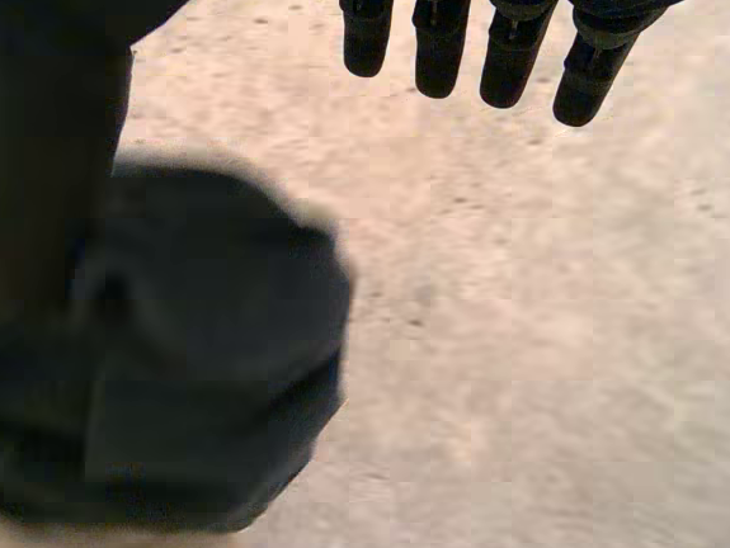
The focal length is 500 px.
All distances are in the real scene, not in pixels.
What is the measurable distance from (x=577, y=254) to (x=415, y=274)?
18.1cm

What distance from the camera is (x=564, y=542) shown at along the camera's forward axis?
0.546m

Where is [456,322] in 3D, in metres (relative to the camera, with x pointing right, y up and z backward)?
(0.098, -0.053, -0.546)

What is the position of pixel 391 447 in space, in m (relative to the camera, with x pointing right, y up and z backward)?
(0.028, -0.185, -0.535)

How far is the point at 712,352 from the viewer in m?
0.570

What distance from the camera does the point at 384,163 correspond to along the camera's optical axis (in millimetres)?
547

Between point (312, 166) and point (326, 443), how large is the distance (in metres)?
0.296

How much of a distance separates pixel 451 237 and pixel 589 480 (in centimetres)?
30.5

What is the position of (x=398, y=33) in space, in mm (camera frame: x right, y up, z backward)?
(36, 267, -554)

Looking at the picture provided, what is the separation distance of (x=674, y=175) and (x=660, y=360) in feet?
0.685

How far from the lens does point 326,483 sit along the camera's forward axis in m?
0.527

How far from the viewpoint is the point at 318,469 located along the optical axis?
0.527 metres

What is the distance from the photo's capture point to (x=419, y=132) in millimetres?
551

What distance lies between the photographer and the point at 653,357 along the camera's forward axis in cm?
56.4

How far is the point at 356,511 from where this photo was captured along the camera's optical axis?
1.735ft

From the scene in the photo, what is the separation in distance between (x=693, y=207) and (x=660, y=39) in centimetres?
19.5

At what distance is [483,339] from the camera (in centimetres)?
54.8

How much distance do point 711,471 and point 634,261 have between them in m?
0.247
